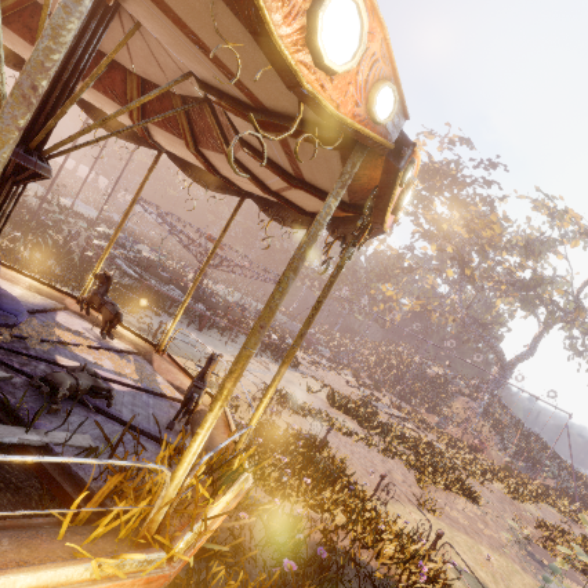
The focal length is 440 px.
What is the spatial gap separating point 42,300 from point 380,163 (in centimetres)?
677

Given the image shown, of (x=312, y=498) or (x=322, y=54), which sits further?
(x=312, y=498)

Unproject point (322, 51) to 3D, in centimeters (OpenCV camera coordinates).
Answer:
(15, -123, 233)

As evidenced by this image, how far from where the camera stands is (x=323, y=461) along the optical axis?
418 inches

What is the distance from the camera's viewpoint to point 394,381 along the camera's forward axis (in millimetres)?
44911

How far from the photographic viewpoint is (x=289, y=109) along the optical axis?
134 inches

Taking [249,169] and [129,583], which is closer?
[129,583]

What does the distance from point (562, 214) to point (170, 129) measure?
45.0 metres

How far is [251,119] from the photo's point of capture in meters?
2.44

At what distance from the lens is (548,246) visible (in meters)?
45.5

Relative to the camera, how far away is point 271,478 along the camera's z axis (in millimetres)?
8516

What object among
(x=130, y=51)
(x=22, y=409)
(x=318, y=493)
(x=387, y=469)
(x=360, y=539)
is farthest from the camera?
(x=387, y=469)

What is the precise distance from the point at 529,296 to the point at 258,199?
155ft

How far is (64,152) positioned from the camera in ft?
16.8

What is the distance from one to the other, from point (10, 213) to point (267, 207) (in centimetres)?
409

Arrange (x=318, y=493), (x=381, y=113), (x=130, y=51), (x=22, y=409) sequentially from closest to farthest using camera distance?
(x=381, y=113)
(x=22, y=409)
(x=130, y=51)
(x=318, y=493)

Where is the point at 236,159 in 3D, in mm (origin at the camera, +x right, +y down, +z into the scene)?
(-759, -1795, 6086)

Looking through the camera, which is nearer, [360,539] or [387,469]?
[360,539]

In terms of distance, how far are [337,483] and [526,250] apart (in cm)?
3807

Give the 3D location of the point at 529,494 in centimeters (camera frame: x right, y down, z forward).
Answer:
(1199, 1024, 2158)

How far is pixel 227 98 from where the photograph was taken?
3.84m

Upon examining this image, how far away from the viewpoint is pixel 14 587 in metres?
2.39

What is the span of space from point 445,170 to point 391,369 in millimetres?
21105
